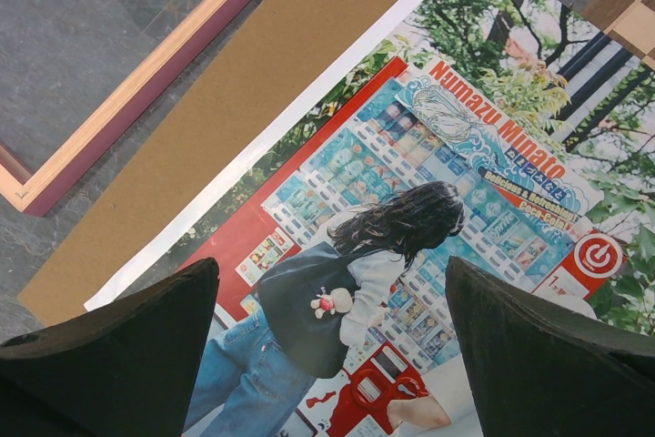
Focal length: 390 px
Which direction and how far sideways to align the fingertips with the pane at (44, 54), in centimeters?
24.8 left

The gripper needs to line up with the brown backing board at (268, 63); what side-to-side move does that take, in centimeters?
4.8 left

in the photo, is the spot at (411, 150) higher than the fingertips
yes

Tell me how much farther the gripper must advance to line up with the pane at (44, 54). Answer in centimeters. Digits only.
24.1

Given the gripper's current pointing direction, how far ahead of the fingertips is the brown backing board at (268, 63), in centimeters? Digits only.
19.9

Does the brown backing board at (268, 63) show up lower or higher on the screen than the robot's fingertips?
higher

